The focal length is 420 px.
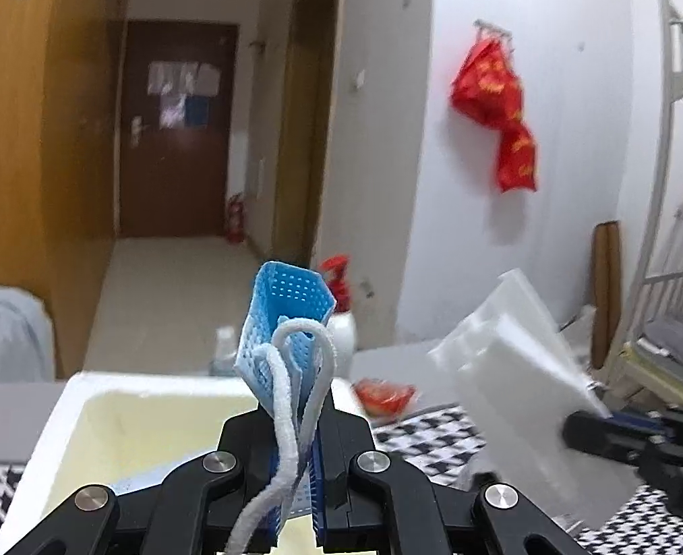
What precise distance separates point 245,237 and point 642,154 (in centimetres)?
329.2

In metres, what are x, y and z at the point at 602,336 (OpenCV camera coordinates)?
(1.546, 0.345, 2.081)

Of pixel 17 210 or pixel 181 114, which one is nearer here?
pixel 17 210

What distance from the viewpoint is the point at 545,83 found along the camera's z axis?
1.578 metres

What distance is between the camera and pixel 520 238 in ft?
5.873

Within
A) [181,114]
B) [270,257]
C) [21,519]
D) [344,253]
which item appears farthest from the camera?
[181,114]

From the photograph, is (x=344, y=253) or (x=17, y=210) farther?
(x=344, y=253)

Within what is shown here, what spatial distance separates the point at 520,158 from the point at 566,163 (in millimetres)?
502

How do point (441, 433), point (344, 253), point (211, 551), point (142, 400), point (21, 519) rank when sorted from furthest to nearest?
point (344, 253)
point (441, 433)
point (142, 400)
point (21, 519)
point (211, 551)

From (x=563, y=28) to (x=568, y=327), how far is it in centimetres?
151.3

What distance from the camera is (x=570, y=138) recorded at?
69.13 inches

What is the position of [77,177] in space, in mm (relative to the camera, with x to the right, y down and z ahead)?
(-1192, -459, 1575)

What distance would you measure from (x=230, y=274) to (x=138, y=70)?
2.051 meters

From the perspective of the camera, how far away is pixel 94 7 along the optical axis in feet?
4.735

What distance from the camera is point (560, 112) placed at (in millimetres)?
1675

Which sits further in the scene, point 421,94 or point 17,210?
point 421,94

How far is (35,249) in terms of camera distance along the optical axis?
1064 millimetres

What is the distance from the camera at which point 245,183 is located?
3.783 meters

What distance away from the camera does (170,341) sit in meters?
1.979

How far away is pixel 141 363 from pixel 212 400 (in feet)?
5.809

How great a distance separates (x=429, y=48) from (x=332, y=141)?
857 millimetres

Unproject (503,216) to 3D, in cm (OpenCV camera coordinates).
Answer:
(70.5, -26.0, 169.3)

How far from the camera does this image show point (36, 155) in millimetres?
976
